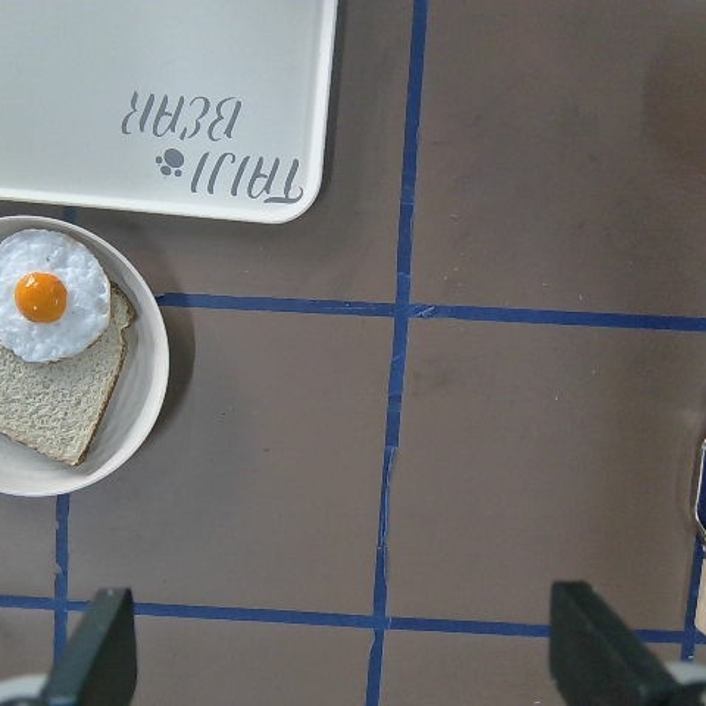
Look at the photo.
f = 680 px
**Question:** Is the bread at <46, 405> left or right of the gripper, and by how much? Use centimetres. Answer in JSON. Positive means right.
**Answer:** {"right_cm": -18.8}

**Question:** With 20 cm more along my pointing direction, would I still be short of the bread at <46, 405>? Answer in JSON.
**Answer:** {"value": true}

